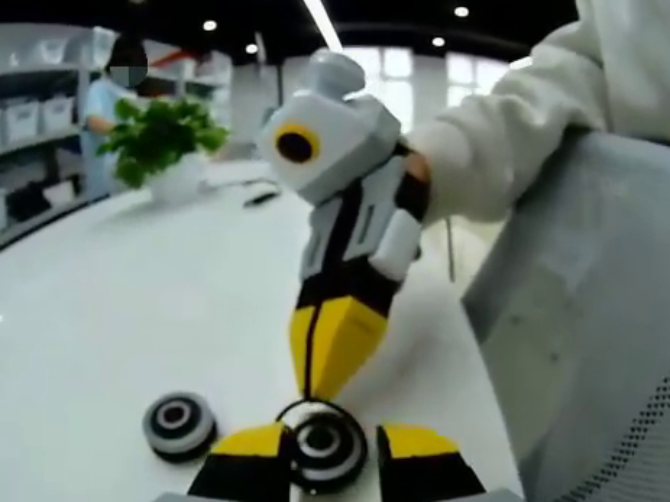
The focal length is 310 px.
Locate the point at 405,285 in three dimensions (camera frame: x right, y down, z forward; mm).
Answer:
(71, 34, 302)

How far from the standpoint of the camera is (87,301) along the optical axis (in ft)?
0.901

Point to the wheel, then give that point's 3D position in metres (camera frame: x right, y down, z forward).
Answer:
(327, 450), at (-0.003, 0.089, 0.117)

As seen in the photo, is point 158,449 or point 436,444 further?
point 158,449

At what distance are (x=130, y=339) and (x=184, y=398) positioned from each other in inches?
4.72

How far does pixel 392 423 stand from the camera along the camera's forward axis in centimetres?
15.2

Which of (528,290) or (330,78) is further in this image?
(528,290)

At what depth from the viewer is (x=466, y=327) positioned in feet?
0.766

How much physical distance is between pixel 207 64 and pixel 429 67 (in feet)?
11.318

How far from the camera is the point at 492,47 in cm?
389.1

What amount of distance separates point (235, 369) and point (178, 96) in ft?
12.235

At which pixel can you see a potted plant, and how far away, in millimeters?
(161, 142), 629 millimeters

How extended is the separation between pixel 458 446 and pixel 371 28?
5072 millimetres

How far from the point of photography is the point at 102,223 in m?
0.632

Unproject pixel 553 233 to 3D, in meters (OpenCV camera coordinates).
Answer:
(0.183, -0.019, 0.212)

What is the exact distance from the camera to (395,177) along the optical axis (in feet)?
0.526

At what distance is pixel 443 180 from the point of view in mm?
201

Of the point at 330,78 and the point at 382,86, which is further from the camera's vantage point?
the point at 382,86

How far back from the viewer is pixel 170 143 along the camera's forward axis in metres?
0.639
